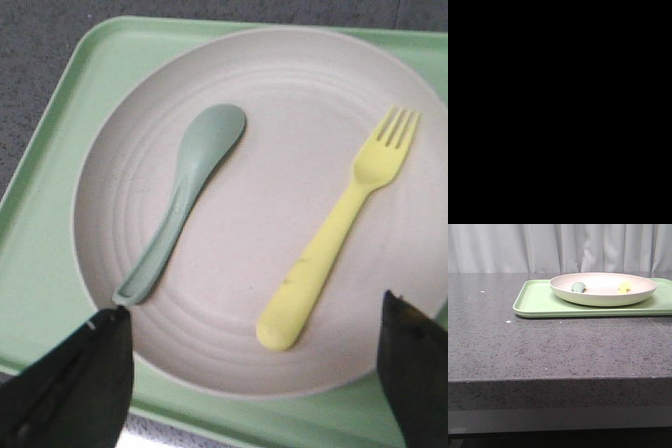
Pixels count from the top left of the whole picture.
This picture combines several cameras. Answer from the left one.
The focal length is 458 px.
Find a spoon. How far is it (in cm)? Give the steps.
Pixel: (186, 191)
Edge pixels: (115, 303), (230, 105)
Span in pixels = √((230 − 115)² + (303 − 105)²) = 229 px
Real span ≈ 14.6 cm
Depth = focal length × real span ÷ span in pixels = 458 × 14.6 ÷ 229 = 29.2 cm
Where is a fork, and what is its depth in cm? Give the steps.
Pixel: (340, 229)
Edge pixels: (265, 347), (411, 109)
Span in pixels = √((411 − 265)² + (347 − 109)²) = 279 px
Real span ≈ 16.2 cm
Depth = focal length × real span ÷ span in pixels = 458 × 16.2 ÷ 279 = 26.6 cm
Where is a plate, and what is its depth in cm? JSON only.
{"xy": [275, 199], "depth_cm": 28.1}
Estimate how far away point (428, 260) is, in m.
0.242
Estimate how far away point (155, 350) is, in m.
0.244
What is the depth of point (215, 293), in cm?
26.6
